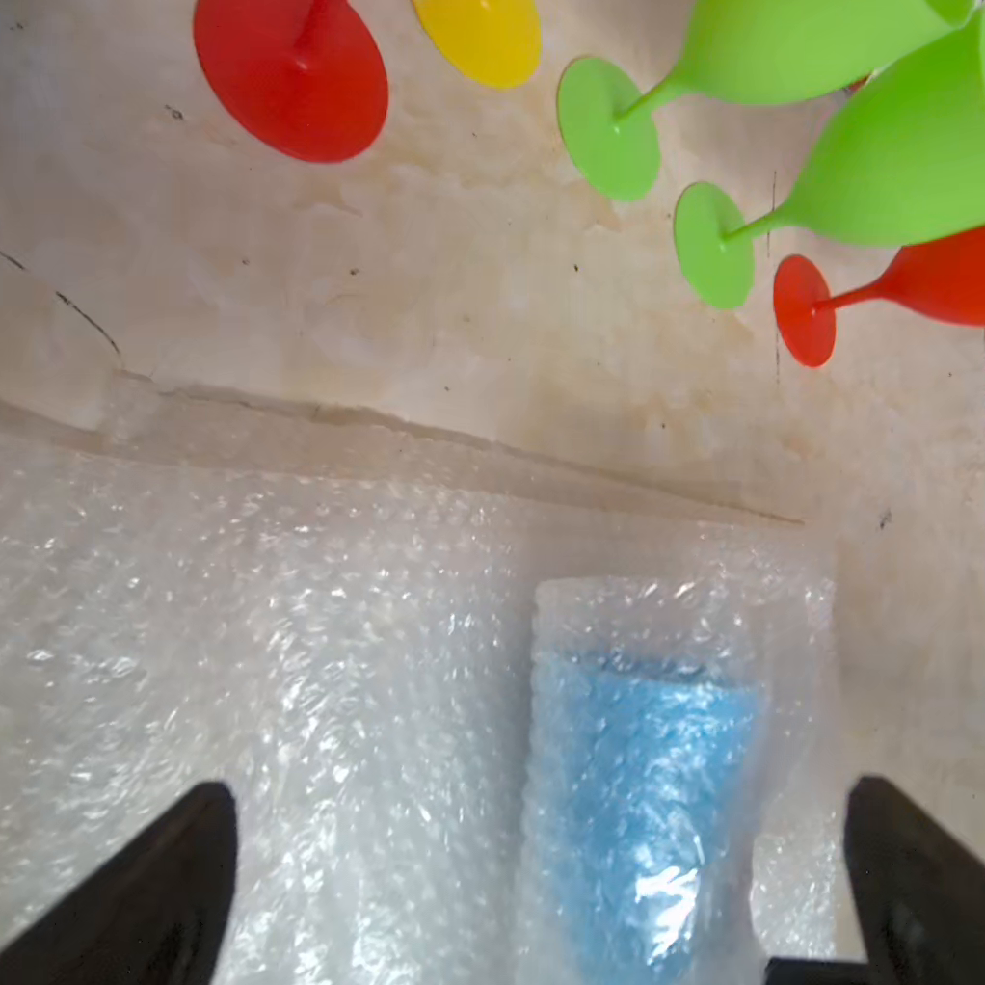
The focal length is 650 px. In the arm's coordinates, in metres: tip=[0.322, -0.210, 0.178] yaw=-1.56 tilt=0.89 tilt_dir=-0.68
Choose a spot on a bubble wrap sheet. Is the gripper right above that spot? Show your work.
Bubble wrap sheet: at (132, 619)
Where the gripper would land: (245, 677)
Gap right in the picture ~ -0.035 m
Gap up in the picture ~ 0.019 m
Picture right, in the arm's axes = (cos(yaw), sin(yaw)) = (cos(-1.56), sin(-1.56)) = (0.011, -1.000)
Picture up, in the arm's axes = (-sin(yaw), cos(yaw)) = (1.000, 0.011)
Move = gap right * picture right + gap up * picture up = -0.035 * (0.011, -1.000) + 0.019 * (1.000, 0.011) = (0.019, 0.035) m
Goal = tip + move = (0.322, -0.210) + (0.019, 0.035) = (0.341, -0.175) m
Distance to move = sqrt(0.019**2 + 0.035**2) = 0.040 m
Lined up (within 0.02 m)? 0.040 >= 0.02, so no
